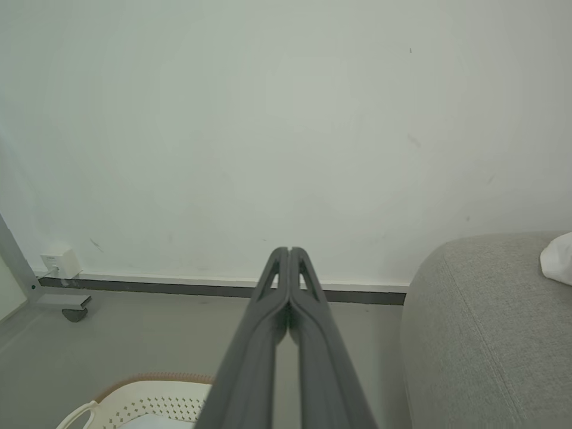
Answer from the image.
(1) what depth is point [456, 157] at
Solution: 59.2 centimetres.
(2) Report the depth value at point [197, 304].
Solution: 86.3 centimetres.
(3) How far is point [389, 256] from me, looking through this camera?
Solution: 71.6 centimetres.
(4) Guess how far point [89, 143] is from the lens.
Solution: 74.8 centimetres.
